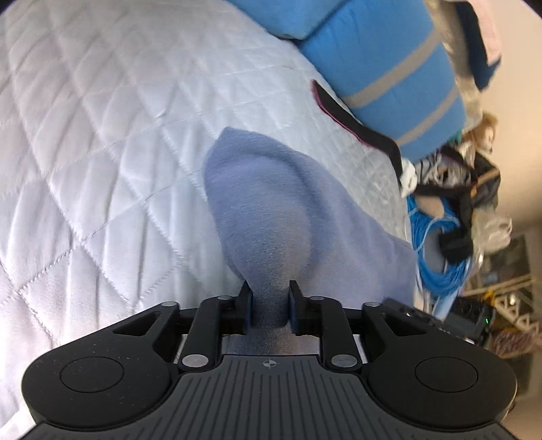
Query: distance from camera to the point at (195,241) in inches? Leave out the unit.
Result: 6.1
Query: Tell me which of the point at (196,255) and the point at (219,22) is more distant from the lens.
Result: point at (219,22)
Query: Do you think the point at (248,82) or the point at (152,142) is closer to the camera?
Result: point at (152,142)
